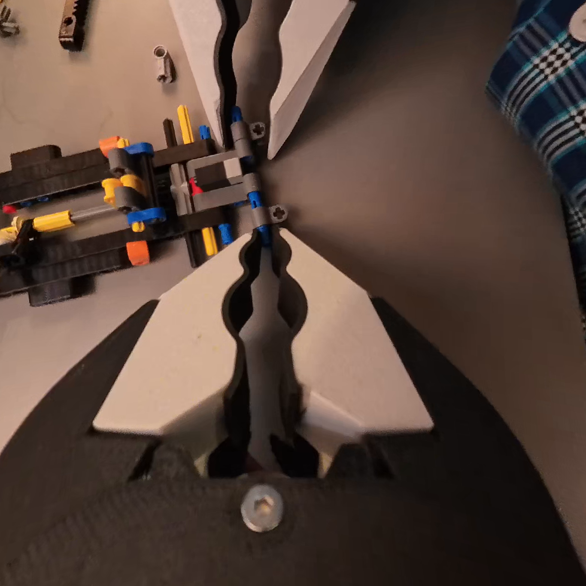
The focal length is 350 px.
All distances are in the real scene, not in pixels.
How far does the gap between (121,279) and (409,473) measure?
0.139 m

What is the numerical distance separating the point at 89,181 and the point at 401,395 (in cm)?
15.4

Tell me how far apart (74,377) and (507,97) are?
152 millimetres

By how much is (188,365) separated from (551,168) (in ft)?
0.416

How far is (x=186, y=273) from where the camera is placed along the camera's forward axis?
15.3 cm

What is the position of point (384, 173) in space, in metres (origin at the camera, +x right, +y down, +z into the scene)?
(0.040, -0.055, 0.156)

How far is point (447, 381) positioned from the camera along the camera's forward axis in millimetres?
76

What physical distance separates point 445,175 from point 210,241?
108 mm

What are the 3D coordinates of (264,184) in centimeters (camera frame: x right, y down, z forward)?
(-1.4, -5.1, 15.6)

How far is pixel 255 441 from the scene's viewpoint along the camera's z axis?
0.478 feet

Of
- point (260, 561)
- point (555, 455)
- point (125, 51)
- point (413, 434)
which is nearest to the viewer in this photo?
point (260, 561)

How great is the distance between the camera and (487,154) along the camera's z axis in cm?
15.6

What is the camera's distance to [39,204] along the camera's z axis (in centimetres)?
15.7

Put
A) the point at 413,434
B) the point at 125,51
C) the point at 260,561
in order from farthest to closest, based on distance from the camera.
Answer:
the point at 125,51, the point at 413,434, the point at 260,561

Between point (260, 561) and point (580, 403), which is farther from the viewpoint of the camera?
point (580, 403)

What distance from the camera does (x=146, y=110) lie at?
16.1cm

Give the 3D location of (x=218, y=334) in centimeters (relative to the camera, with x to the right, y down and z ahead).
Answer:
(-1.8, 0.9, 8.3)

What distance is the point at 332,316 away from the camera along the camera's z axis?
3.56 inches

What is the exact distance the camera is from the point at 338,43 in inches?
6.40

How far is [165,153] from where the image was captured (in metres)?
0.149

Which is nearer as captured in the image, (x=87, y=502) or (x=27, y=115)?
(x=87, y=502)

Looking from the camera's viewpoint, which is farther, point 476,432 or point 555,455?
point 555,455

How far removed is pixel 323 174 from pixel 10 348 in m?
0.164
